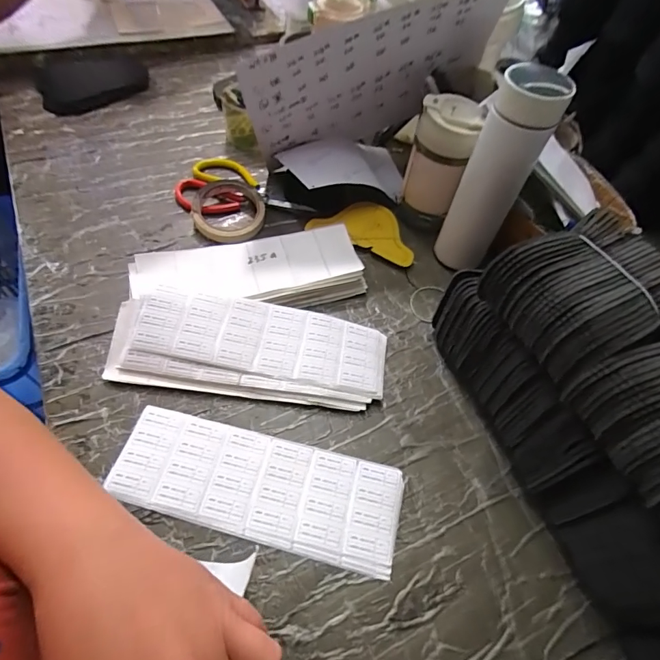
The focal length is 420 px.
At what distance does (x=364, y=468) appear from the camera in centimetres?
39.6

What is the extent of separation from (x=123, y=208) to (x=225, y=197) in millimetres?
136

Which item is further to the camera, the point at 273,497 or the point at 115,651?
the point at 273,497

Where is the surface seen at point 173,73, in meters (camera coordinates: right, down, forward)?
(-0.278, -0.457, 0.745)

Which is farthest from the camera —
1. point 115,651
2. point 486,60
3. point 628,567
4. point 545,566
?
point 486,60

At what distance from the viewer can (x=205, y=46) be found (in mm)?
797

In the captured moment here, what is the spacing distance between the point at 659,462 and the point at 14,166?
0.785 meters

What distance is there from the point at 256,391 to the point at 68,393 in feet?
0.596

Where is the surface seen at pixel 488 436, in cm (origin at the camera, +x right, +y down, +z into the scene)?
(16.2, 10.9, 42.8)

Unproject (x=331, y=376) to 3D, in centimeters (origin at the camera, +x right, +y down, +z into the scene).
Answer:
(0.1, 4.8, 43.0)

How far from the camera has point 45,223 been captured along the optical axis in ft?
1.722

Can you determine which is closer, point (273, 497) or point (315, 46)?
point (273, 497)

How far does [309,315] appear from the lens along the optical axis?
467 mm

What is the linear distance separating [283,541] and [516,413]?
240mm

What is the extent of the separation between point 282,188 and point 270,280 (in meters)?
0.184

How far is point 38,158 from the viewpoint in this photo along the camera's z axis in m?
0.589

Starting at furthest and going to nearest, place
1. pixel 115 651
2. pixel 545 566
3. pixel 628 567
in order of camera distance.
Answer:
pixel 545 566 → pixel 628 567 → pixel 115 651

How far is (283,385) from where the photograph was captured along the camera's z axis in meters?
0.424

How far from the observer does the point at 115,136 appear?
62.9 centimetres

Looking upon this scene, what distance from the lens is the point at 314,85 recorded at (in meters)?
0.504

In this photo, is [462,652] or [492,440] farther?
[492,440]

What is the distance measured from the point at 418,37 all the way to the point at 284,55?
0.169 m

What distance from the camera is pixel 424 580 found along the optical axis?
0.350 meters
